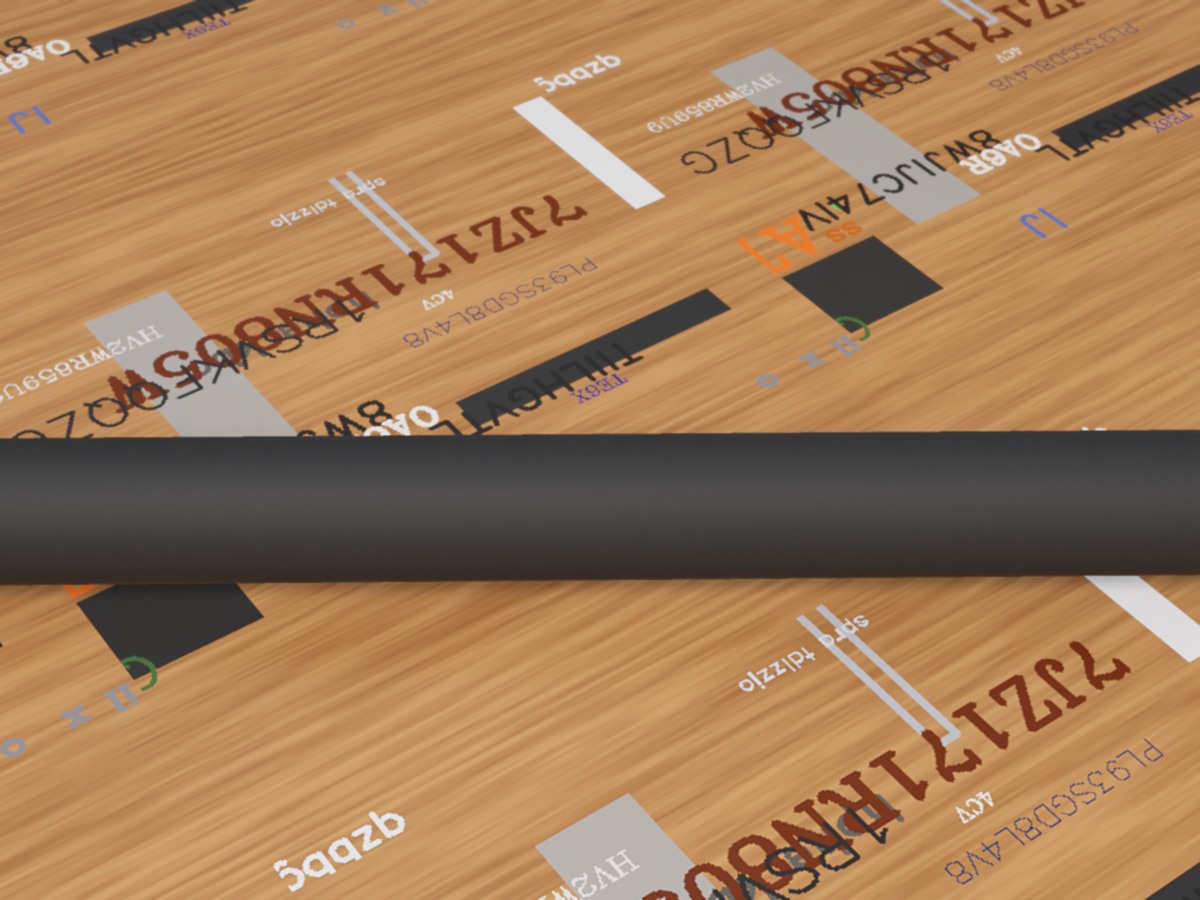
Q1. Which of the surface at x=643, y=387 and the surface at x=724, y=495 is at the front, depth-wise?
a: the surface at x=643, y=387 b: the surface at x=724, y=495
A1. b

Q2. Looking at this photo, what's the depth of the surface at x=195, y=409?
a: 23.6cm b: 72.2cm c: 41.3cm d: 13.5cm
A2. c

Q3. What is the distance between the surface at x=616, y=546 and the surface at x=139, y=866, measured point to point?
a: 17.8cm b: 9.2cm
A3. b

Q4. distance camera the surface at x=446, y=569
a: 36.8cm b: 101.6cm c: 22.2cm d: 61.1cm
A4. a

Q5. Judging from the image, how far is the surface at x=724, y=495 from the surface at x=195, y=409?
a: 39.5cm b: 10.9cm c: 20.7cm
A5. b

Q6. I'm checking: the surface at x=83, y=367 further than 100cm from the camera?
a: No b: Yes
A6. a

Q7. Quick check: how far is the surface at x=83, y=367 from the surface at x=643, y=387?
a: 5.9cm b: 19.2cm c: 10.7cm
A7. c

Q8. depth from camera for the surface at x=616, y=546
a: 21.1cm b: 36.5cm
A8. b

